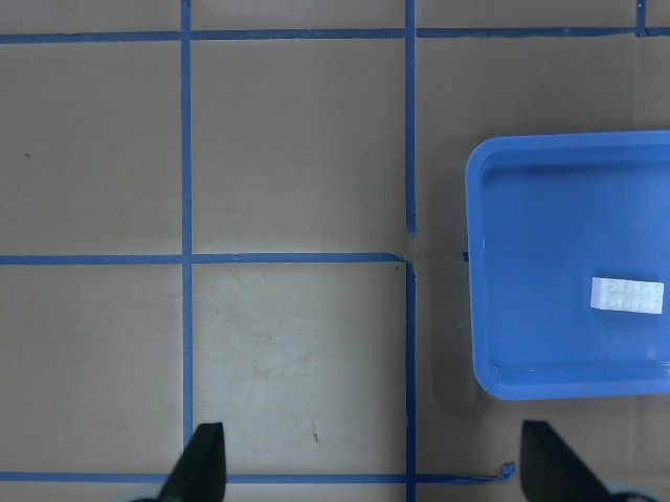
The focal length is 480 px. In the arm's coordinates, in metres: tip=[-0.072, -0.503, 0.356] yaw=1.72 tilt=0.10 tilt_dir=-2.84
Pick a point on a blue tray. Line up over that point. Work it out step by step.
Blue tray: pixel (568, 209)
Spot straight below the gripper: (354, 302)
Error right in the picture ≈ 0.228 m
Error up in the picture ≈ 0.098 m
Picture right, in the arm's axes = (cos(yaw), sin(yaw)) = (cos(1.72), sin(1.72)) = (-0.149, 0.989)
Picture up, in the arm's axes = (-sin(yaw), cos(yaw)) = (-0.989, -0.149)
Move = error right · picture right + error up · picture up = 0.228 · (-0.149, 0.989) + 0.098 · (-0.989, -0.149) = (-0.131, 0.211) m
Target = tip + move = (-0.072, -0.503) + (-0.131, 0.211) = (-0.203, -0.292) m
Length of the move = √((-0.131)² + 0.211²) = 0.248 m
Already lined up (within 0.02 m)? 0.248 ≥ 0.02, so no
